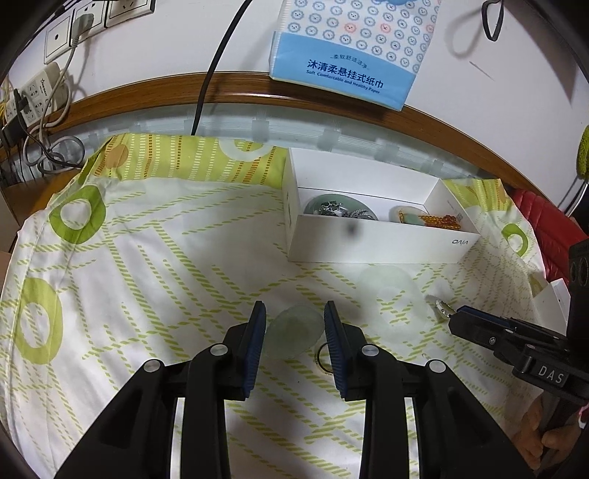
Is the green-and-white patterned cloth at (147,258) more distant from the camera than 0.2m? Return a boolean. false
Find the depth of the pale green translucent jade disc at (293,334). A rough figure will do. 0.13m
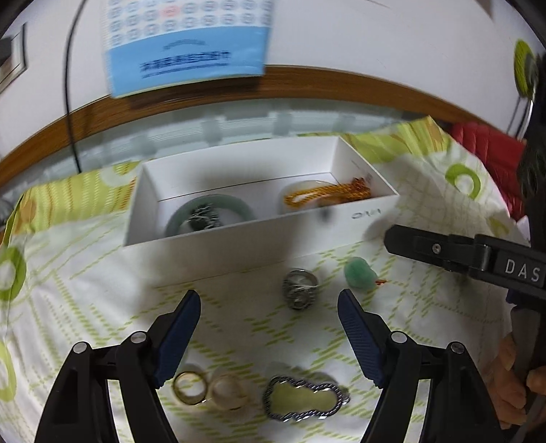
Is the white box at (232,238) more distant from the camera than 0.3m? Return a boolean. false
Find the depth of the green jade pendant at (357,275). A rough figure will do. 0.15m
